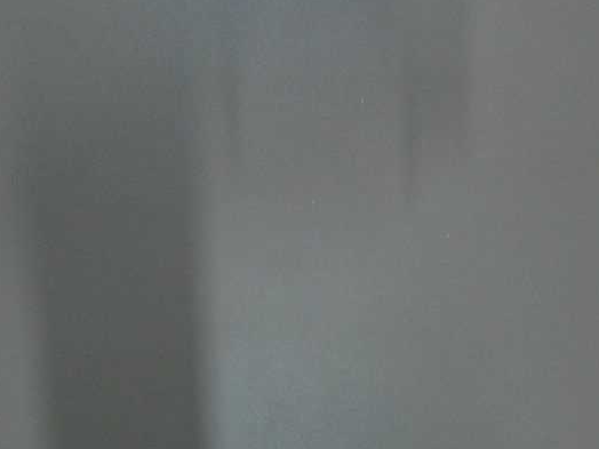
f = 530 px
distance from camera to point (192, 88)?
29 centimeters.
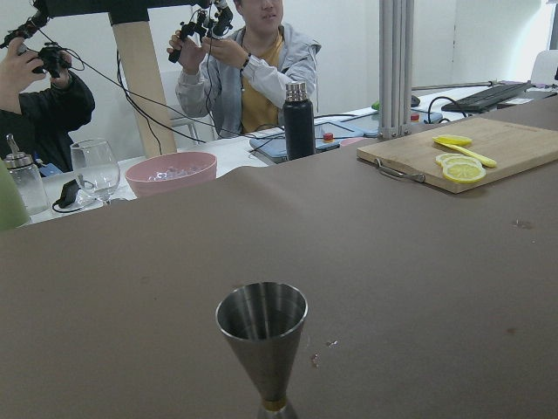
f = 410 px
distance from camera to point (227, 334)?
19 centimeters.
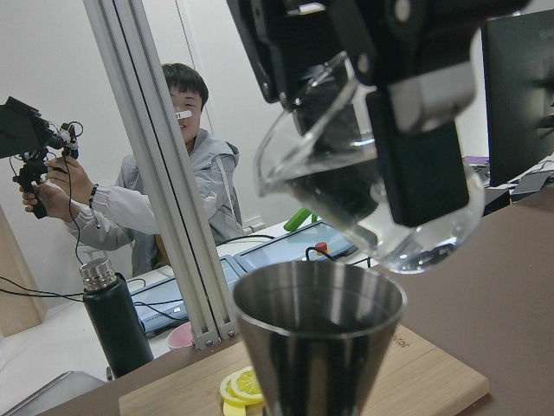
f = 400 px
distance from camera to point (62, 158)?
105 centimeters.
